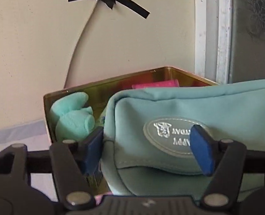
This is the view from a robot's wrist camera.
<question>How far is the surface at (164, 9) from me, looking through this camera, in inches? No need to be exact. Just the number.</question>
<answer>21</answer>
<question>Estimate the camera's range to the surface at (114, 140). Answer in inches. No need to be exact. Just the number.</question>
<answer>6</answer>
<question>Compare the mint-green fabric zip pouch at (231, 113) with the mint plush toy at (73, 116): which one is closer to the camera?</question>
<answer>mint-green fabric zip pouch</answer>
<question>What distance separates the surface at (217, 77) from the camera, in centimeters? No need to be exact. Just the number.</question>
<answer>64</answer>
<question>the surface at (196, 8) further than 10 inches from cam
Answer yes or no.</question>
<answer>yes</answer>
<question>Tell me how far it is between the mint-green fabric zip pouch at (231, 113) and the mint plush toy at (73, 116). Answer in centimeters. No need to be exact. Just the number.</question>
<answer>27</answer>
